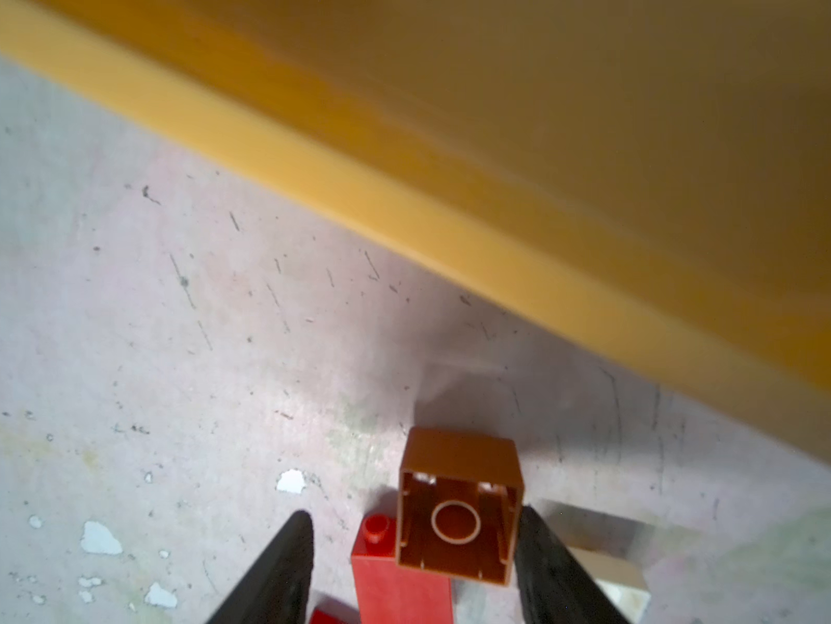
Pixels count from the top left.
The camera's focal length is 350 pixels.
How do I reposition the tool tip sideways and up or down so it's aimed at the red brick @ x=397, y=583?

left: 3 mm, down: 34 mm

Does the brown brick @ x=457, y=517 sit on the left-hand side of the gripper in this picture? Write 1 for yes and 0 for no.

0

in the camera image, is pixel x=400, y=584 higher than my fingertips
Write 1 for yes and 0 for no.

0

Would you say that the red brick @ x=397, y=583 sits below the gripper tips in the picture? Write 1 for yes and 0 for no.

1

